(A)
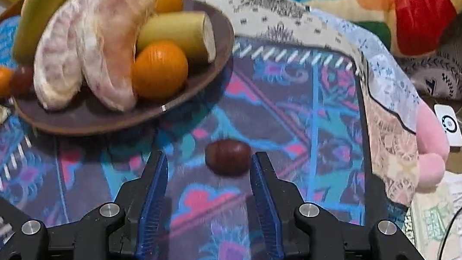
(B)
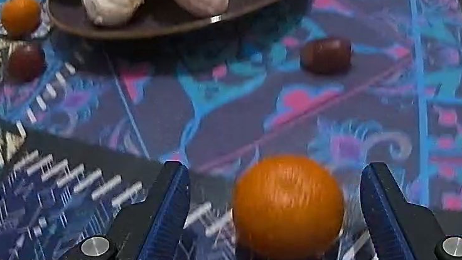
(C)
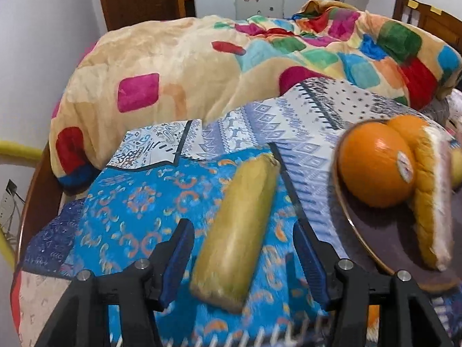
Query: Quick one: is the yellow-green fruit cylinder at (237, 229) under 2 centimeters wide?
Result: No
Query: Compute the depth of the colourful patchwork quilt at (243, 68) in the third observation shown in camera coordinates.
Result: Looks like 38 centimeters.
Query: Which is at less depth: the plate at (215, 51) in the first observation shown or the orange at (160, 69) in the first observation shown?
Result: The orange, by the look of it.
